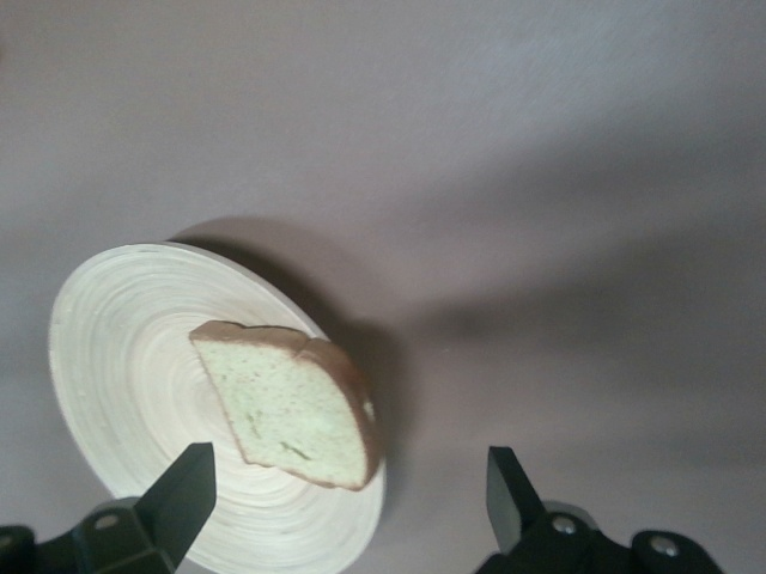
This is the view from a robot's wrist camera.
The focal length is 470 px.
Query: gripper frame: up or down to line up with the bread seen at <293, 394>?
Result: It's down in the gripper's frame.
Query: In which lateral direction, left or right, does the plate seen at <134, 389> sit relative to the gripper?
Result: I'm going with left.
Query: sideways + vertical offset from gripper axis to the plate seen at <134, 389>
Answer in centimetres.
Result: Move the gripper 21cm to the left and 5cm down.
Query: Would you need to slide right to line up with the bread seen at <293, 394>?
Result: nope
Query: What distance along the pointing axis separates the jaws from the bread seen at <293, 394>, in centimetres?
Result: 13cm along the approach axis.
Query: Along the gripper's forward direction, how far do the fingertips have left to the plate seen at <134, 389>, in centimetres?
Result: Roughly 23cm.
